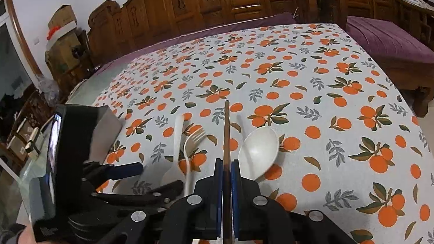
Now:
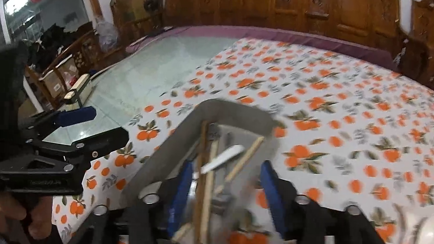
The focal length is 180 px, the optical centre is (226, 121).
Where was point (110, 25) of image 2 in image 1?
[50, 81]
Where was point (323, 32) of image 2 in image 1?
[221, 21]
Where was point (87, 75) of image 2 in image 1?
[37, 128]
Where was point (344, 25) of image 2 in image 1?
[238, 7]
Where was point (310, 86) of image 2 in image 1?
[163, 75]
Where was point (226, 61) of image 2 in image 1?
[118, 82]
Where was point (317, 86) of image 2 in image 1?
[169, 72]
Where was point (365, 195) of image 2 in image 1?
[175, 136]
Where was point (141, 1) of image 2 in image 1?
[70, 50]
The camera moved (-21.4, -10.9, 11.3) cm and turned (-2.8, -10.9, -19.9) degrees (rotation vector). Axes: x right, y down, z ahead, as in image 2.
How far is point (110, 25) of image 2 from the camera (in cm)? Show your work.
Match in image 1: (50, 81)
Lens distortion: too large to triangulate
Depth ≈ 136.9 cm
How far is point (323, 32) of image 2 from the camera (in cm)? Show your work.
Match in image 1: (221, 21)
Lens distortion: too large to triangulate
Depth ≈ 93.0 cm
